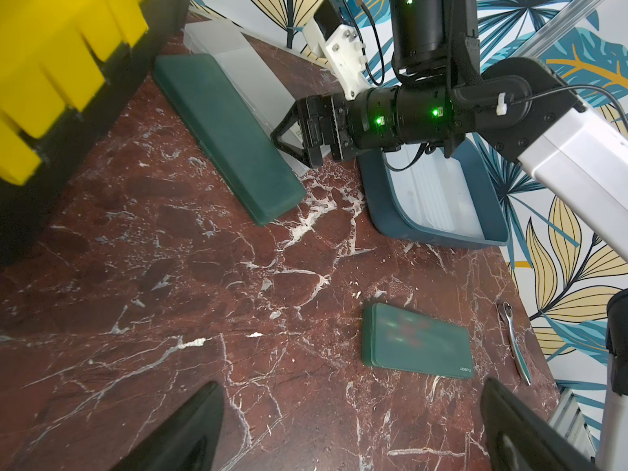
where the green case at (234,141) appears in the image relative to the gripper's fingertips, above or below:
above
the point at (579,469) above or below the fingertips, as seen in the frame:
below
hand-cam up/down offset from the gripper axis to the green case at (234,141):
up 3.6 centimetres
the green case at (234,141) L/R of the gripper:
left
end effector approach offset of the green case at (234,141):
25.5 centimetres
